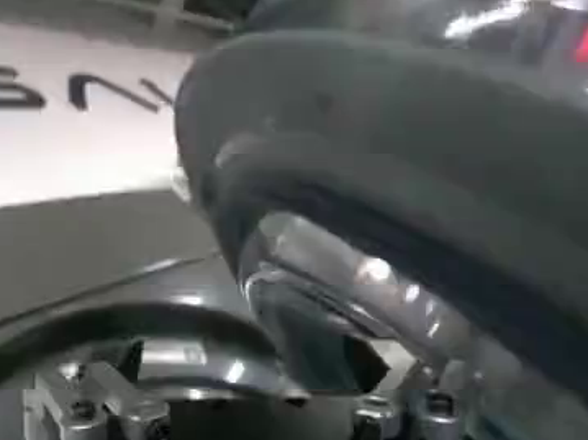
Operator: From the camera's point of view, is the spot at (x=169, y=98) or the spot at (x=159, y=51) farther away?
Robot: spot at (x=159, y=51)
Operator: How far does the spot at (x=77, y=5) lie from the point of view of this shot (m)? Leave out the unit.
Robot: 3.59
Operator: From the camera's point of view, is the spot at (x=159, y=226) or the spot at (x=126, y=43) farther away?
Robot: spot at (x=126, y=43)
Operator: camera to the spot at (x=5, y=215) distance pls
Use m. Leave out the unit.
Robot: 0.51
